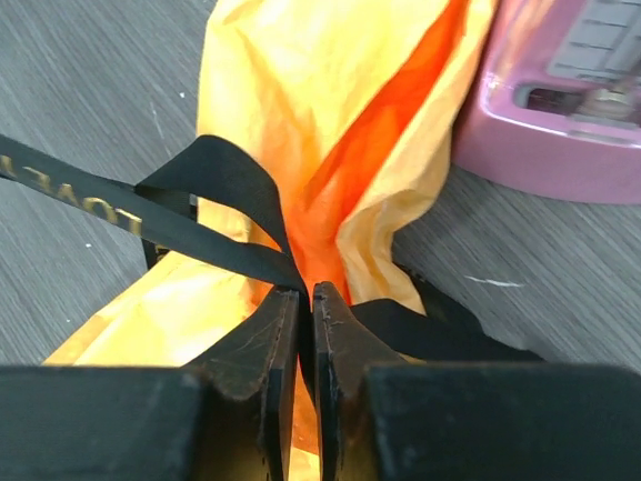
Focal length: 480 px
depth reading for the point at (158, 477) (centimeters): 3
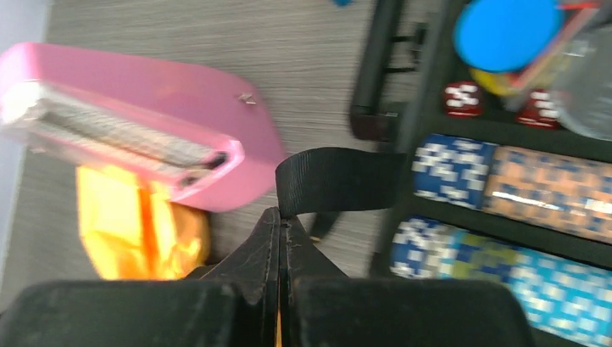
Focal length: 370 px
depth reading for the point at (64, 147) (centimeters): 21
